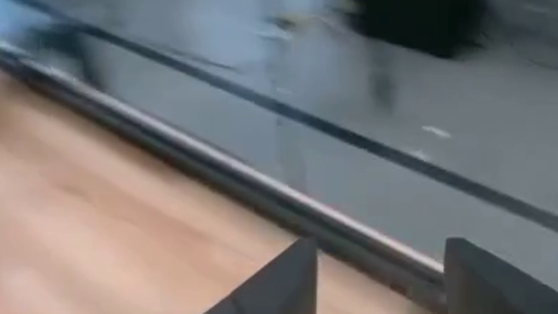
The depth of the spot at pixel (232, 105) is 214 cm.
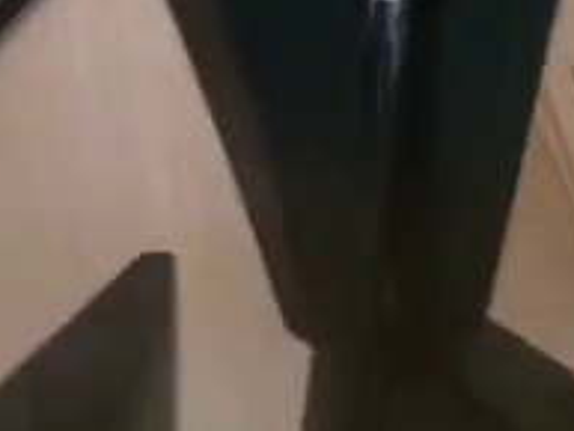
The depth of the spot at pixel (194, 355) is 18 cm.
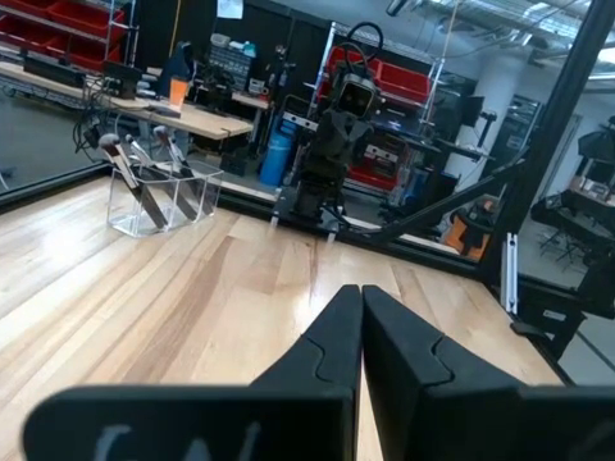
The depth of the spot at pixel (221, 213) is 74 cm.
